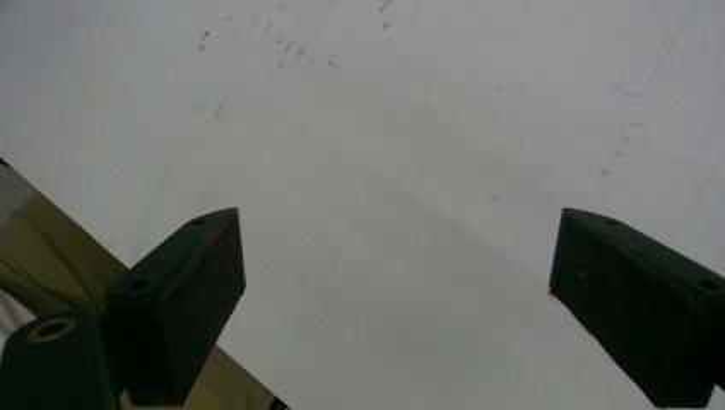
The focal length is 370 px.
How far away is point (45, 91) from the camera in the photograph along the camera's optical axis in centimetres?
31.7

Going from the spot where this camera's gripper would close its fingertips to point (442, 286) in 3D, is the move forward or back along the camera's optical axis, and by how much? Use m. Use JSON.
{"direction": "forward", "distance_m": 0.115}

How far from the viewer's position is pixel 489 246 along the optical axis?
0.23 m

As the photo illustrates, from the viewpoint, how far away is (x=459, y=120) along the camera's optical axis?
0.794 ft

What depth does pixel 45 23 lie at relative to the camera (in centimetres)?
32.9

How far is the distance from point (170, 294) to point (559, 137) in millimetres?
232

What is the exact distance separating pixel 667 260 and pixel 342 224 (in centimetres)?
18.9

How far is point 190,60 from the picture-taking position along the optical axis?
0.29m

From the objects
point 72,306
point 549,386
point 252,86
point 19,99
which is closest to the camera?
point 549,386

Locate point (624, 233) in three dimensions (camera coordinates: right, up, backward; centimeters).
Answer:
(5.8, -0.6, -8.1)

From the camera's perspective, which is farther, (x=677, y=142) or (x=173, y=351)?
(x=677, y=142)

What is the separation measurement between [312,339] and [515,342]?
0.404ft

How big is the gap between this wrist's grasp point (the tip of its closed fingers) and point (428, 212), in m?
0.13

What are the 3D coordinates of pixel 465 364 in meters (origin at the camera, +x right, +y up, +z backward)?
(0.061, -0.094, -0.217)

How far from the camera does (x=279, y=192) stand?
0.26 m

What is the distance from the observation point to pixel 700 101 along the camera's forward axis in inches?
8.41

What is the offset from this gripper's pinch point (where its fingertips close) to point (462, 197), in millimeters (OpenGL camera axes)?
(54, 11, -121)

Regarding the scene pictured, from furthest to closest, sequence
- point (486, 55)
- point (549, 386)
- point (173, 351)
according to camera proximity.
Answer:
point (486, 55), point (549, 386), point (173, 351)

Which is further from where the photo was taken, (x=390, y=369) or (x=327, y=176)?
(x=327, y=176)

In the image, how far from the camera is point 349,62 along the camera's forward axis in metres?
0.26

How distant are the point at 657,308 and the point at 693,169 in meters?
0.20

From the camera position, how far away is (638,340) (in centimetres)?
7.3

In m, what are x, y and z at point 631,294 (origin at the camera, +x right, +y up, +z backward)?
(0.054, -0.018, -0.074)

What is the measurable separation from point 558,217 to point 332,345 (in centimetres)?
15.8

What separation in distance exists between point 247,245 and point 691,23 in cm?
31.2

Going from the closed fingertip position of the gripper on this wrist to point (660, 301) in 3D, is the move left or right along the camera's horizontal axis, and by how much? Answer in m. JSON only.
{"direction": "right", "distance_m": 0.046}

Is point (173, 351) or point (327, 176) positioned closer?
point (173, 351)
